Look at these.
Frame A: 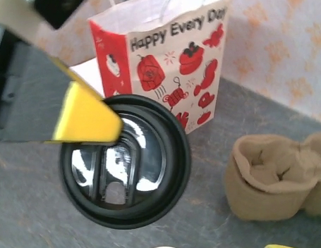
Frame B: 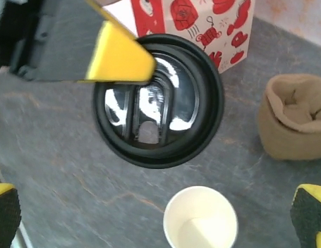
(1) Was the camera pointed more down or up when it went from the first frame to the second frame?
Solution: Down
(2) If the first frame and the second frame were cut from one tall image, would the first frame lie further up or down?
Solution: Up
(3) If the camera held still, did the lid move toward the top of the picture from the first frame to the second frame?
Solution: Yes
